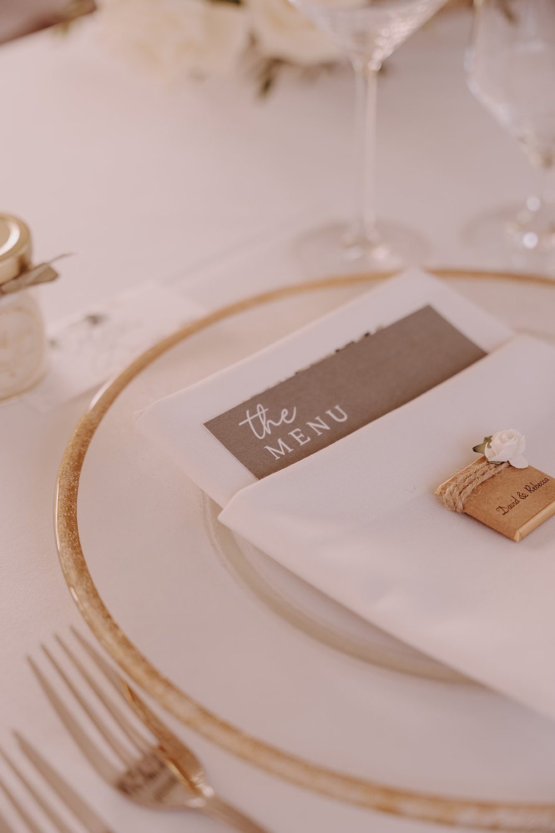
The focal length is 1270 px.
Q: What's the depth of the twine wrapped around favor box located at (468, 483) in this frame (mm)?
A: Approximately 431 mm
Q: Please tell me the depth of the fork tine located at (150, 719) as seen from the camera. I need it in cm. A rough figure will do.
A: Approximately 39 cm
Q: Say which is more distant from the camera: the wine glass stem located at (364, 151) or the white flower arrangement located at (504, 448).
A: The wine glass stem
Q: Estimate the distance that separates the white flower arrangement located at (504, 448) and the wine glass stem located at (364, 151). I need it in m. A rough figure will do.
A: Approximately 0.24 m
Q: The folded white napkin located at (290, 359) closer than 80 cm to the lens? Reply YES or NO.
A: YES
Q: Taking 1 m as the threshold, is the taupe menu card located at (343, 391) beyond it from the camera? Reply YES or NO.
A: NO
